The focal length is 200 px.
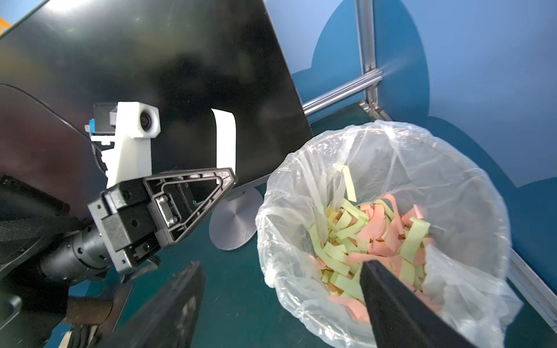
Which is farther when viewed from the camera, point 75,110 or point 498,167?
point 498,167

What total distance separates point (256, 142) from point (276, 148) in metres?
0.041

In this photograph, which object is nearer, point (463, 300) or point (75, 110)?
point (463, 300)

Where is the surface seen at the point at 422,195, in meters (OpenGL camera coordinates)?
(0.203, -0.039, -0.273)

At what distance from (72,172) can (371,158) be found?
540 millimetres

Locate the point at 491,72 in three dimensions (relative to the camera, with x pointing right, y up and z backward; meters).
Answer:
(0.322, 0.130, -0.292)

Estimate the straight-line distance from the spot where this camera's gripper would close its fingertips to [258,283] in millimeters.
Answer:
450

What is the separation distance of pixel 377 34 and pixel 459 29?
29.2 cm

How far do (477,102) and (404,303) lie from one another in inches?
16.98

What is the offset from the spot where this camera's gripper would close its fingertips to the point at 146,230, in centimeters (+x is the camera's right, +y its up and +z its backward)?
(-12.7, -0.8, -9.2)

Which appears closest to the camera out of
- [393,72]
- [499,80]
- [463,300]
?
[463,300]

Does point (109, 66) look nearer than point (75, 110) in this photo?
Yes

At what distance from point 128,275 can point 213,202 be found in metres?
0.111

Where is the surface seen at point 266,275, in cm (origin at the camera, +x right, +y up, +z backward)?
(-1.2, -11.3, -21.5)

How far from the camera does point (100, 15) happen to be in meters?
0.240

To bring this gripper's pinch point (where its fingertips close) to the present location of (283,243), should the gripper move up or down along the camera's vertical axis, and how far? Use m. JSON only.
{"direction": "down", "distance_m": 0.038}

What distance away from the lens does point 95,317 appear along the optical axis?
573 mm

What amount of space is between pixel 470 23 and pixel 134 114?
1.555 feet

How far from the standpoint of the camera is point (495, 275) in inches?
5.99

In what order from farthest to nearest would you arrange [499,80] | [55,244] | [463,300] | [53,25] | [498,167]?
1. [498,167]
2. [499,80]
3. [53,25]
4. [55,244]
5. [463,300]

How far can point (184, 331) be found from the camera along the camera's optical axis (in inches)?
3.15

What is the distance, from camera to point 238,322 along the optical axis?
451 millimetres

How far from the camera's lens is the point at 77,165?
36.0 centimetres

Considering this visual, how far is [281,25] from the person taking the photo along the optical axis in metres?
0.553

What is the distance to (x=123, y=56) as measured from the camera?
0.880 ft

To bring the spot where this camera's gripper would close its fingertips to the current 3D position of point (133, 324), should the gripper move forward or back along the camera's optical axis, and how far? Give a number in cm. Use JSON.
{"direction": "back", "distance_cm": 3.1}

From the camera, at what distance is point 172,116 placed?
0.324 metres
